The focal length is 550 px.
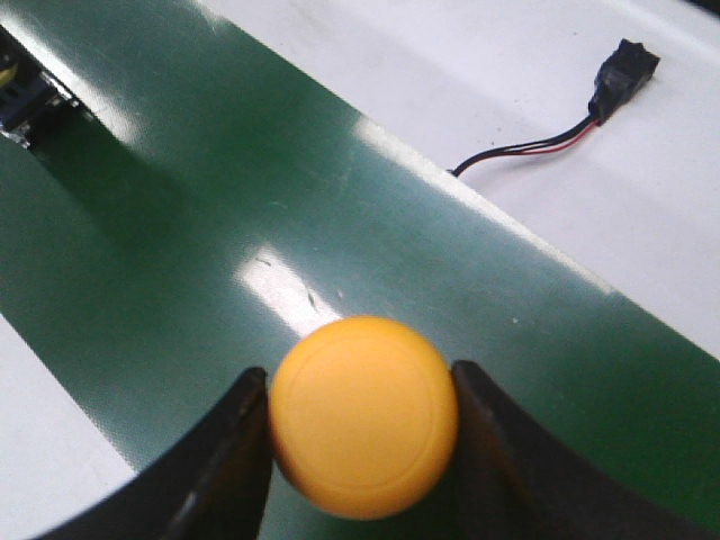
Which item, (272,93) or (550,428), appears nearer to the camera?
(550,428)

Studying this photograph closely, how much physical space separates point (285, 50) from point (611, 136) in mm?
182

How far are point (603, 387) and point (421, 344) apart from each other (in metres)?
0.092

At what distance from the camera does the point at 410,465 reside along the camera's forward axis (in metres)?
0.097

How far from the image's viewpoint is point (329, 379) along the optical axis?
4.07 inches

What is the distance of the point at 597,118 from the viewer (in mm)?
272

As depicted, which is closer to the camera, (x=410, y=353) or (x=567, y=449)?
(x=567, y=449)

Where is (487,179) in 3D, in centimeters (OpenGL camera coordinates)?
(6.5, 3.8, -27.5)

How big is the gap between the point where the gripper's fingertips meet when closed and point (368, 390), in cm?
1.6

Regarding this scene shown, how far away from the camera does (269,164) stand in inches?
8.43

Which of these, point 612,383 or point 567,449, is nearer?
point 567,449

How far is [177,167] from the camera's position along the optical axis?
0.724ft

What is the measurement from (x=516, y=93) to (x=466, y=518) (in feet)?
0.772

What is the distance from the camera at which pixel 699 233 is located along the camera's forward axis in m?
0.251

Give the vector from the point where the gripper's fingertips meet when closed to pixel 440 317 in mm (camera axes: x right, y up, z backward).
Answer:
(25, 12, -69)

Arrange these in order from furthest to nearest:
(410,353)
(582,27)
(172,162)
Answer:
1. (582,27)
2. (172,162)
3. (410,353)

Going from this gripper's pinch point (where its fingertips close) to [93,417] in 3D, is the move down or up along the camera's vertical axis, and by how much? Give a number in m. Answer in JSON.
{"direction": "down", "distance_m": 0.024}

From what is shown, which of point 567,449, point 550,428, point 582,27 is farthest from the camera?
point 582,27

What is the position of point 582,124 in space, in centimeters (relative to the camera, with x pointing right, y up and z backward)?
(10.9, 6.4, -26.9)

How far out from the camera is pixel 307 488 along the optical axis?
0.322 ft

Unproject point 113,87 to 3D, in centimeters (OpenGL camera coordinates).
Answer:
(-10.4, 7.2, -23.8)

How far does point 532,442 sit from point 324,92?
17.1 cm

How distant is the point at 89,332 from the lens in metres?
0.204

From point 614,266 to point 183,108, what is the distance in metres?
0.200

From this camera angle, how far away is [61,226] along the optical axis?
221mm

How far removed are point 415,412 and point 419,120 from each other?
0.216 meters

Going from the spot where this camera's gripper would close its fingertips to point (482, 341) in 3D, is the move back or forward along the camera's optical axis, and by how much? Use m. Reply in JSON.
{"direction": "forward", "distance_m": 0.064}
